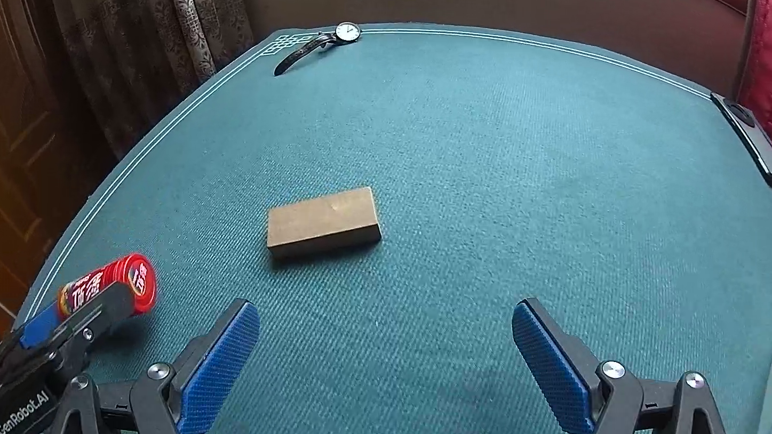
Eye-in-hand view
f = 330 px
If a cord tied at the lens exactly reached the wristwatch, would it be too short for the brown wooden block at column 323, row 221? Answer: no
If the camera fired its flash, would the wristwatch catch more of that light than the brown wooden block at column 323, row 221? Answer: no
